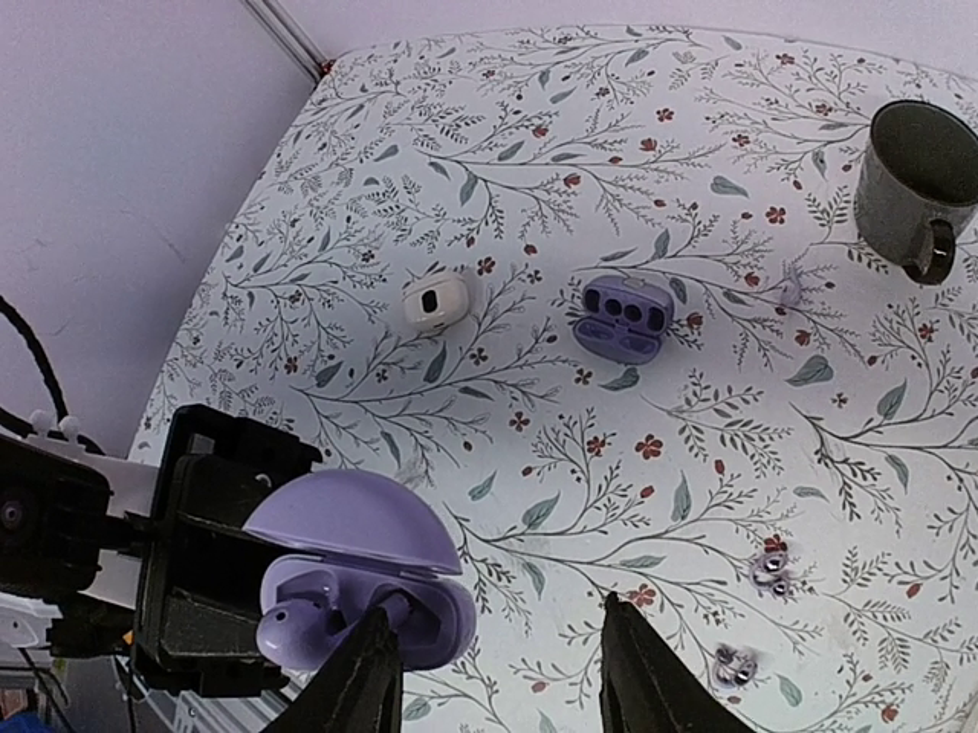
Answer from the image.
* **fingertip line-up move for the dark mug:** Right 12 inches; up 4 inches
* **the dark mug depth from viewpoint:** 11 inches
